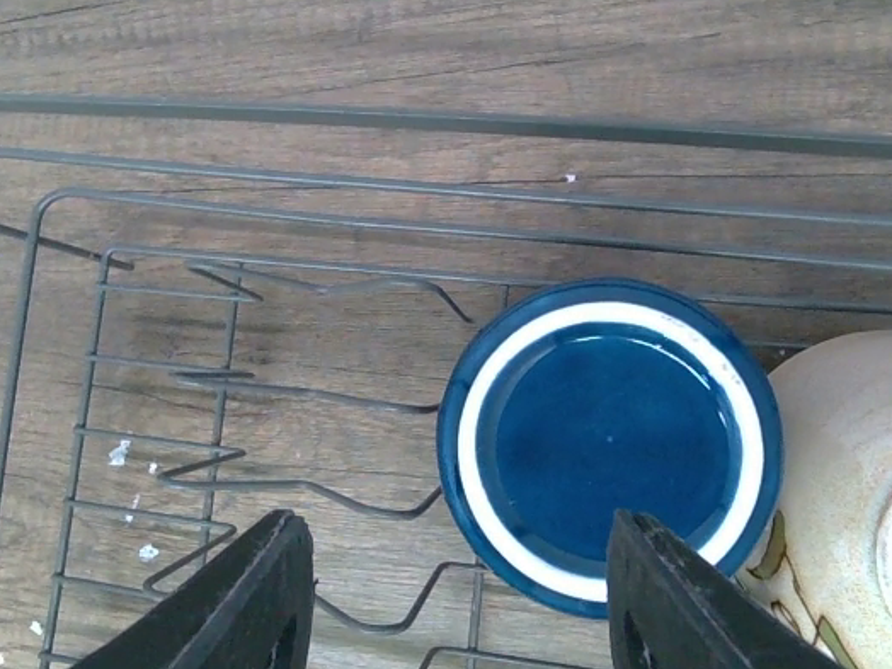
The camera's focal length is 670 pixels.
1. Robot, how far are your fingertips from the dish rack at [821, 273]?
214 mm
